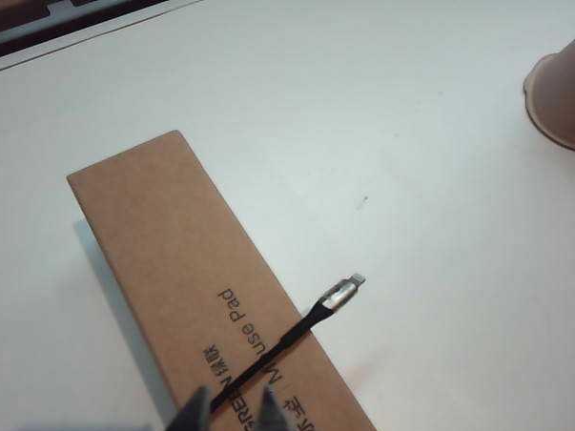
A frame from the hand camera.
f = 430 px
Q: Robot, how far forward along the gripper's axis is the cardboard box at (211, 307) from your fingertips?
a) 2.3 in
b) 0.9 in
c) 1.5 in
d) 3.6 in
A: d)
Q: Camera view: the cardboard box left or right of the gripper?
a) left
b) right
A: a)
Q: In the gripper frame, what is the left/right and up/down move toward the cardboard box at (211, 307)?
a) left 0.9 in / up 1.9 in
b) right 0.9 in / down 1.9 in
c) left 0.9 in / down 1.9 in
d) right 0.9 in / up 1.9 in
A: c)
